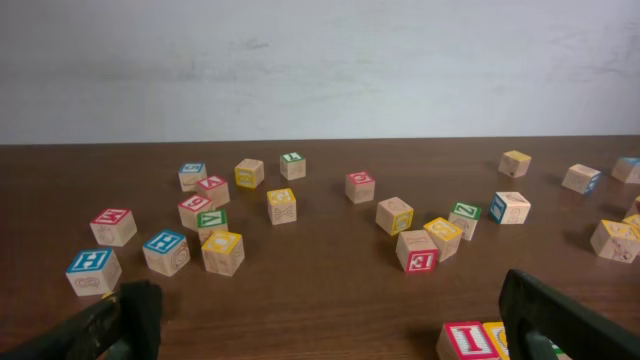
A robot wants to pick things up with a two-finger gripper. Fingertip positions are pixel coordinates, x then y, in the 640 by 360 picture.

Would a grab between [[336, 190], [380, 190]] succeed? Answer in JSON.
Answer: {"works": true}

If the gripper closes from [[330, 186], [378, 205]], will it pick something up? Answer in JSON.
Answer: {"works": true}

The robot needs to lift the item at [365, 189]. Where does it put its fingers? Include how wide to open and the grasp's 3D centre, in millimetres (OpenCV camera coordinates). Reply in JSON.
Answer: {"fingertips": [[342, 195], [376, 189]], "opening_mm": 52, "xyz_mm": [54, 17, 452]}

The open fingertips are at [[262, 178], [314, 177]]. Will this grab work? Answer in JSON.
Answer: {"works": false, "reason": "slips"}

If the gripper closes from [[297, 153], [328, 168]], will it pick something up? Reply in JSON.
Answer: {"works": false, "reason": "misses"}

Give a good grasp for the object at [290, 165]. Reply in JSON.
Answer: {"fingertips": [[276, 175], [307, 167]]}

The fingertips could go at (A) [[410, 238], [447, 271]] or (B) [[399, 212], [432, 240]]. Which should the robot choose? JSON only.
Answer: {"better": "A", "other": "finger_hits_object"}

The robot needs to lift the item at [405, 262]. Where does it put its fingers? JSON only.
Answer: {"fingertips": [[394, 261], [464, 249]]}

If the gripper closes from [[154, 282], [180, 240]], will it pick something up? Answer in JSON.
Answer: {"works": true}

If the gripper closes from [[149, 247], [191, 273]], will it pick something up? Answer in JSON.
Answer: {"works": true}

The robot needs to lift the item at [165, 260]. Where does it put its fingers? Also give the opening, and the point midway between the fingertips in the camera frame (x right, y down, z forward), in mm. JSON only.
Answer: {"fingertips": [[153, 278], [190, 244]], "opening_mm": 53, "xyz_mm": [-151, 82, 332]}

